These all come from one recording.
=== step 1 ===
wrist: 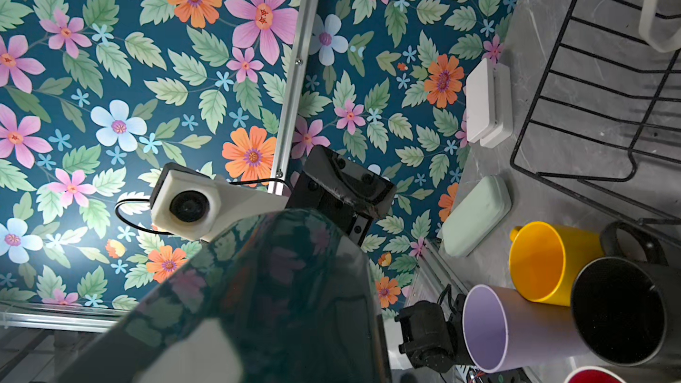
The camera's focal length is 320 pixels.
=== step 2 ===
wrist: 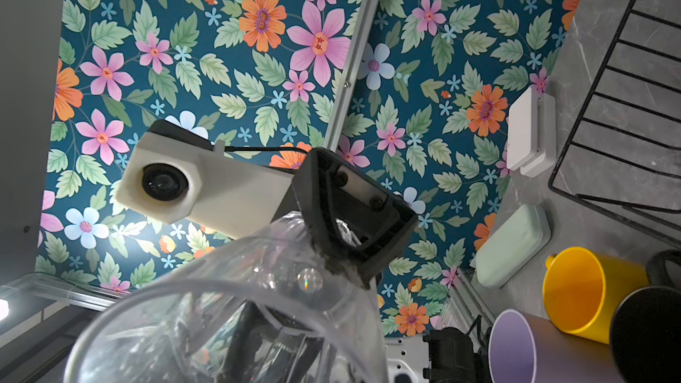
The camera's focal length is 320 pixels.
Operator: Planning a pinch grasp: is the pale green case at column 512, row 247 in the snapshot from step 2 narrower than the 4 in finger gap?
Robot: Yep
